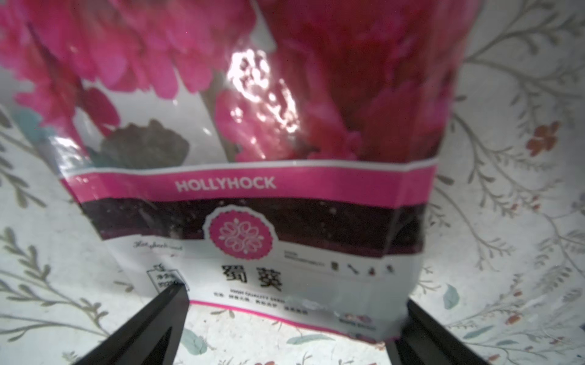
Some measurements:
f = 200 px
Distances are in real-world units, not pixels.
Can you estimate how far point [130, 151] is from point [120, 183]?
Answer: 0.5 in
Do you think point [120, 183] or point [502, 269] is closer to the camera?
Answer: Point [120, 183]
Guess how far point [146, 220] is from the lens.
Answer: 2.9 in
Does point [40, 197] sit beyond the 1 in mark from the camera? Answer yes or no.
Answer: Yes
From this vantage point, how far off is point [130, 151]?
Answer: 2.4 in
Tell me how far into the scene point [127, 128] sits, measured from the camera.
Answer: 2.3 in
depth of point [263, 347]
Answer: 4.9 in
